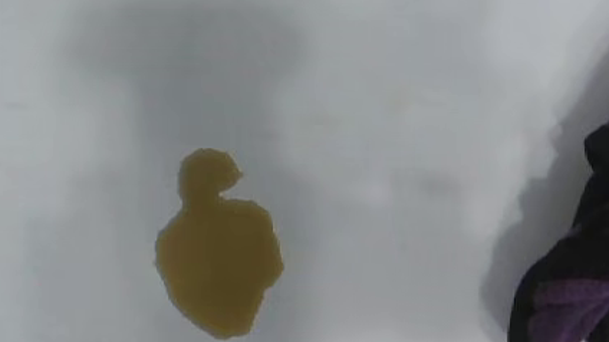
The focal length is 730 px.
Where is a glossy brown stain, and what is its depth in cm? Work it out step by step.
Location: (219, 253)
Edge pixels: (165, 227), (282, 264)
Span in the image = √((282 − 165)² + (264 − 227)²) = 123 px
True span ≈ 5.7 cm
Depth = focal length × true span / span in the image = 730 × 5.7 / 123 = 33.8 cm
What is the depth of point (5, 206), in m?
0.348
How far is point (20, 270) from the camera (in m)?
0.343
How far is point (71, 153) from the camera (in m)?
0.342
